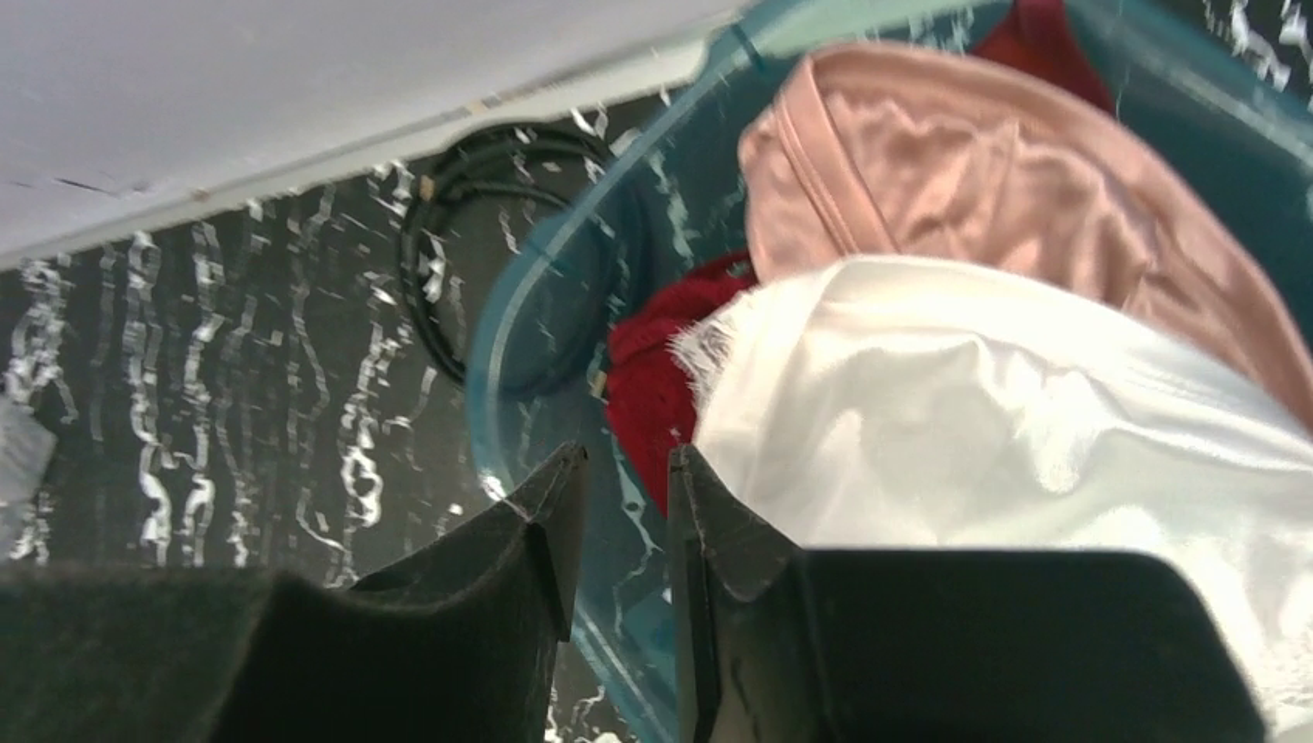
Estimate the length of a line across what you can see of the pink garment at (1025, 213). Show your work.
Actual size ≈ 15.0 cm
Edge pixels: (743, 135), (1270, 281)
Size in the image = √((1270 - 743)² + (281 - 135)²) = 547 px
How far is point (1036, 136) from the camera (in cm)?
20.1
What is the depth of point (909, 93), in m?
0.210
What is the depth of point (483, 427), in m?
0.242
